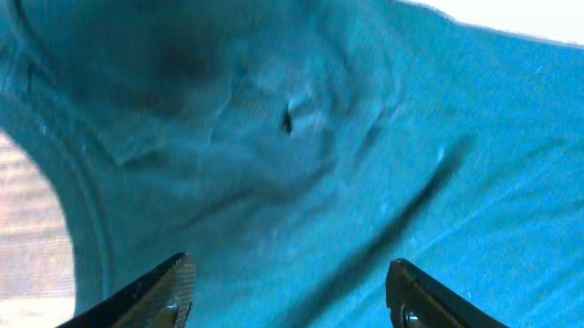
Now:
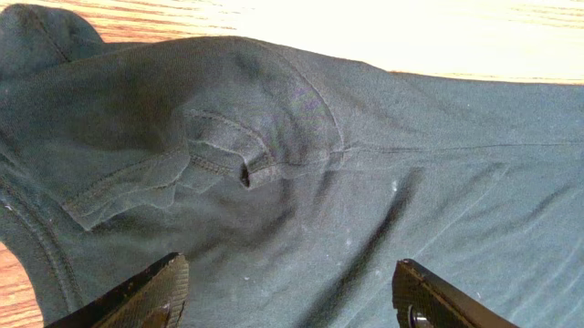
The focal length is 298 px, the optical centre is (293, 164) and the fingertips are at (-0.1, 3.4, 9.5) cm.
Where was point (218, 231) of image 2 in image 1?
[252, 180]
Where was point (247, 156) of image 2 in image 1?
[292, 100]
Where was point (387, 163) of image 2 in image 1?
[439, 125]
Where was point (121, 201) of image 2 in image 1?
[156, 136]
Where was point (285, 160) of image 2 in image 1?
[332, 110]
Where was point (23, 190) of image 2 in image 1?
[57, 114]
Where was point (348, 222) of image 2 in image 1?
[387, 186]
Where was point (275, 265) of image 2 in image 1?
[305, 222]
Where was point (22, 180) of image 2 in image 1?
[58, 104]
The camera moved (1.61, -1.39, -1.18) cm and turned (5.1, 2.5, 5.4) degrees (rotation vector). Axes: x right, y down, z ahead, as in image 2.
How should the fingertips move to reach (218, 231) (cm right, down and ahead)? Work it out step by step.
Same point in image 1: (252, 180)
Lens distortion: small
With the camera's turn undone = (252, 180) rotated by (-5.1, -2.5, -5.4) degrees = (241, 211)
Shift in x = 241 - 218 = 23 px
Pixels from centre = 241 - 293 = -52 px
Depth = (focal length · move right - pixels from centre · move ahead) / shift = (298 · 1.61 - (-52) · (-1.18)) / 23 = (479.78 - 61.36) / 23 = 418.42 / 23 = 18.2 cm
Right of the camera = (x - centre x) · depth / focal length = (218 - 293) · 18.2 / 298 = -4.6 cm
Down from the camera = (y - centre y) · depth / focal length = (231 - 164) · 18.2 / 298 = 4.1 cm
From the fingertips = (right, down, depth) - fingertips = (-4.6, 4.1, 18.2) - (-0.1, 3.4, 9.5) = (-4.5, 0.7, 8.7) cm
Between the fingers? no
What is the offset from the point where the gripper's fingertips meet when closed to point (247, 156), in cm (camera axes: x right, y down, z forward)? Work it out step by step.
Same point in image 1: (292, 100)
Lens distortion: small
With the camera's turn undone = (292, 100) rotated by (-5.1, -2.5, -5.4) degrees = (274, 128)
Shift in y = 128 - 156 = -28 px
Pixels from centre = 128 - 164 = -36 px
Depth = (focal length · move down - pixels from centre · move ahead) / shift = (298 · (-1.39) - (-36) · (-1.18)) / (-28) = (-414.22 - 42.48) / (-28) = -456.7 / (-28) = 16.3 cm
Right of the camera = (x - centre x) · depth / focal length = (247 - 293) · 16.3 / 298 = -2.5 cm
Down from the camera = (y - centre y) · depth / focal length = (156 - 164) · 16.3 / 298 = -0.4 cm
From the fingertips = (right, down, depth) - fingertips = (-2.5, -0.4, 16.3) - (-0.1, 3.4, 9.5) = (-2.4, -3.8, 6.8) cm
Between the fingers? no
